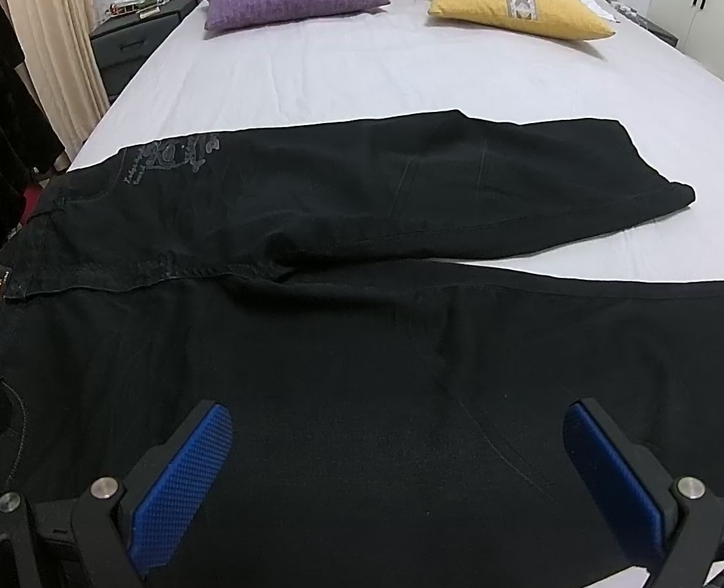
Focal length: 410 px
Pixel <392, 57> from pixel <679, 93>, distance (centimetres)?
approx 64.9 cm

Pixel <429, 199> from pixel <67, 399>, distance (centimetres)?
approx 31.4 cm

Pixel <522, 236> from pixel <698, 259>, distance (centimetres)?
approx 20.4 cm

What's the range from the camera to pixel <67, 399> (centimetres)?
20.8 cm or so.

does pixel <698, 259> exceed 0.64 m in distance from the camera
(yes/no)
no

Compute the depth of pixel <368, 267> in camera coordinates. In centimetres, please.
It's roughly 28.2 cm from the lens.

